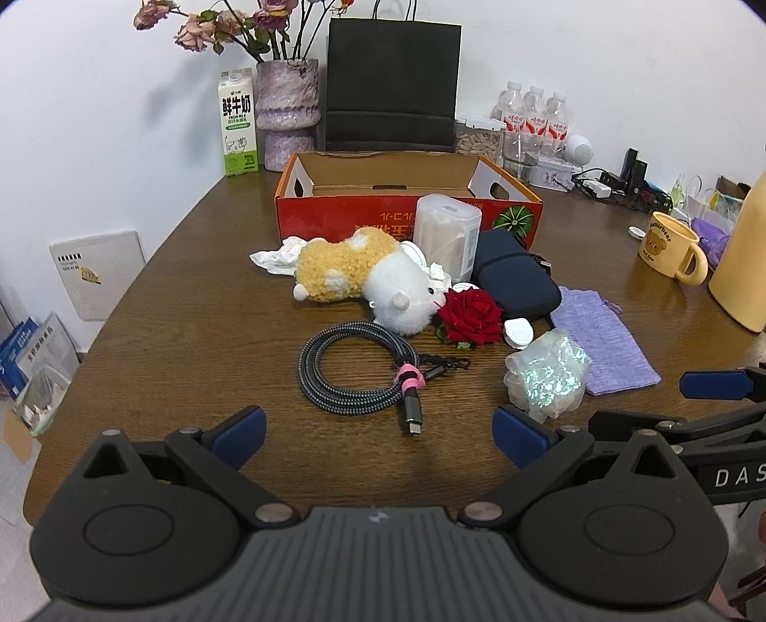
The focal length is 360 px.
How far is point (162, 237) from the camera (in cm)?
86.1
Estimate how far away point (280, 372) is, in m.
0.275
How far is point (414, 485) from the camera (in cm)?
20.7
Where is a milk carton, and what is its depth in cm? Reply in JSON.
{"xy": [235, 87], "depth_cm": 56.2}
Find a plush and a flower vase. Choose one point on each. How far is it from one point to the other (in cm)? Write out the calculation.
Plush: pixel (368, 264), depth ≈ 31.6 cm
Flower vase: pixel (288, 85), depth ≈ 55.3 cm
Gap across the image ≈ 42.5 cm
Depth gap = 55.3 - 31.6 = 23.7 cm
Total distance = sqrt(gap across the image^2 + depth gap^2) = sqrt(42.5^2 + 23.7^2) = 48.7 cm
